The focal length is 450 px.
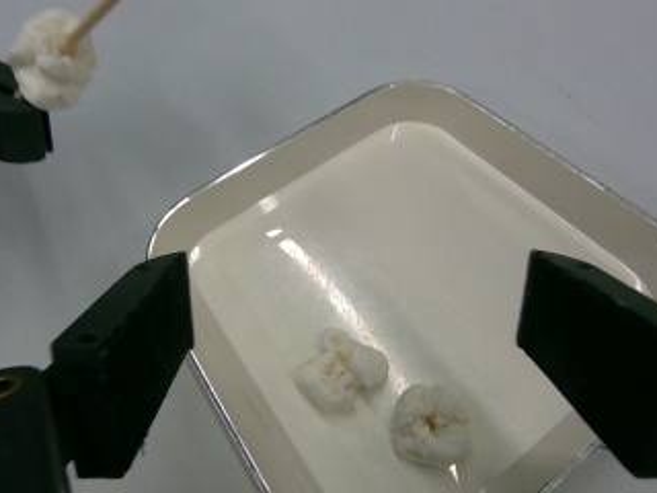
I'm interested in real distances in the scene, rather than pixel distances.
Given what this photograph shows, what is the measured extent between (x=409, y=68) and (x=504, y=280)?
0.133 m

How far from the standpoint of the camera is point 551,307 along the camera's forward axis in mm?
88

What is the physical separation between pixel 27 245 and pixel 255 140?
115mm

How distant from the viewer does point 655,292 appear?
0.499 feet

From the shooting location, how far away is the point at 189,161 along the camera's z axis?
0.711 feet

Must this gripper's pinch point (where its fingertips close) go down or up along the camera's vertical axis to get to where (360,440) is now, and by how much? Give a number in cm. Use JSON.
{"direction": "down", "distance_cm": 5.3}

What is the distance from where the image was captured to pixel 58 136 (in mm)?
238

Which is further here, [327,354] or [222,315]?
[222,315]

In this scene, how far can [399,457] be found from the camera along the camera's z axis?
13.4 centimetres

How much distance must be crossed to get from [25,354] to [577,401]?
183 mm

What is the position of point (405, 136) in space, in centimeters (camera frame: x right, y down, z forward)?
(3.6, -5.1, 20.9)

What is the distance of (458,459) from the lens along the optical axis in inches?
4.91

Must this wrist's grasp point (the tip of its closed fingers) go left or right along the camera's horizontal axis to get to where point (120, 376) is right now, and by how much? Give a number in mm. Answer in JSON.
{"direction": "left", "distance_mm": 35}

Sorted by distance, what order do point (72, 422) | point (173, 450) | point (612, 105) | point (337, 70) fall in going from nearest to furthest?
point (72, 422) → point (173, 450) → point (612, 105) → point (337, 70)

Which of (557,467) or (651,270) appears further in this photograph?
(651,270)

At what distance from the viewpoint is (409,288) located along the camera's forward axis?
165 mm

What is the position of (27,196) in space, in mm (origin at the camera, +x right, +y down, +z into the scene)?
(-149, -25, 215)

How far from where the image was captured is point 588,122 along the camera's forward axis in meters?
0.205

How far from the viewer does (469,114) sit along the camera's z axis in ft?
0.635

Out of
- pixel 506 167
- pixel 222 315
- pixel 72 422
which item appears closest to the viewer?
pixel 72 422

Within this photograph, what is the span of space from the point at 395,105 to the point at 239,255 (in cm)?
10.0

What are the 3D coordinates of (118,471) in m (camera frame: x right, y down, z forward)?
(-0.031, 0.033, 0.063)

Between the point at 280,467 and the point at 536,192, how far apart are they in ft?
0.457

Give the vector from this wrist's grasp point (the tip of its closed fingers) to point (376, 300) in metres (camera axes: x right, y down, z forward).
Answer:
(0.012, 0.013, 0.051)

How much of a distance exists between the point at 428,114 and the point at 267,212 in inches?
3.42

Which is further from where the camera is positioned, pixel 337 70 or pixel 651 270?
pixel 337 70

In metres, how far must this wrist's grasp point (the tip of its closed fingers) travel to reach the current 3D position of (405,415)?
0.051
